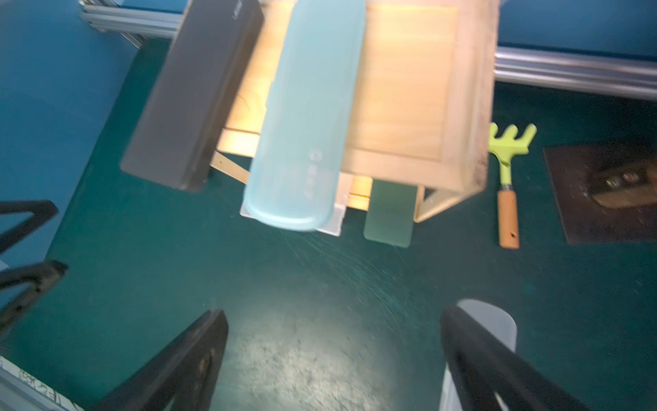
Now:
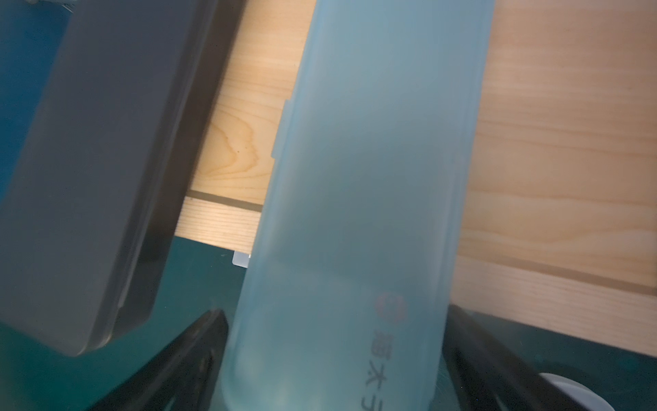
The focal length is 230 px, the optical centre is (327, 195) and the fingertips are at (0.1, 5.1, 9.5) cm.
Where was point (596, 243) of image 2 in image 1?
[416, 144]
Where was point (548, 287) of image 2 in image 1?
[391, 161]
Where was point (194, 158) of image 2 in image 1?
[229, 110]
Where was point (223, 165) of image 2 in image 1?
[243, 114]
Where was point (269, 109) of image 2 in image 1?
[265, 86]
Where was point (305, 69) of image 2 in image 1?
[280, 67]
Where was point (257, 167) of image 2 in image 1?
[260, 114]
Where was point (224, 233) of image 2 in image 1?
[242, 145]
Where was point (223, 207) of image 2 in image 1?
[242, 133]
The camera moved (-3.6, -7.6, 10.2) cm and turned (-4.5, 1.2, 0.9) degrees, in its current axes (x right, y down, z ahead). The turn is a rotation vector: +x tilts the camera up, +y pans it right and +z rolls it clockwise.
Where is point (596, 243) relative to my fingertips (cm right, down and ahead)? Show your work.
Same point in image 1: (416, 144)
Lens distortion: small
Without the rotation = (416, 144) rotated by (4.5, -1.2, -0.9) degrees = (411, 124)
Parallax in x = 411 - 596 = -185 px
Pixels from centre = 411 - 327 = 84 px
Depth = (focal length * move right - pixels from centre * move ahead) / parallax = (230 * (-3.6) - 84 * 10.2) / (-185) = (-828 - 856.8) / (-185) = -1684.8 / (-185) = 9.1 cm
Right of the camera = (x - centre x) * depth / focal length = (596 - 327) * 9.1 / 230 = 10.6 cm
Down from the camera = (y - centre y) * depth / focal length = (243 - 195) * 9.1 / 230 = 1.9 cm
Offset = (right, down, depth) - fingertips = (10.6, 1.9, 9.1) - (0.1, 5.1, 9.5) = (10.5, -3.2, -0.4) cm
If I closed now, would that point be between the fingertips? no
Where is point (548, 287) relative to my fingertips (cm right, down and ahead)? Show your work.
Same point in image 1: (391, 161)
Lens distortion: small
Without the rotation = (391, 161) rotated by (4.5, -1.2, -0.9) degrees = (386, 142)
Parallax in x = 386 - 548 = -162 px
Pixels from centre = 386 - 327 = 59 px
Depth = (focal length * move right - pixels from centre * move ahead) / parallax = (230 * (-3.6) - 59 * 10.2) / (-162) = (-828 - 601.8) / (-162) = -1429.8 / (-162) = 8.8 cm
Right of the camera: about 8.5 cm
Down from the camera: about 3.3 cm
Offset = (right, down, depth) - fingertips = (8.5, 3.3, 8.8) - (0.1, 5.1, 9.5) = (8.4, -1.8, -0.7) cm
If I closed now, would that point be between the fingertips? no
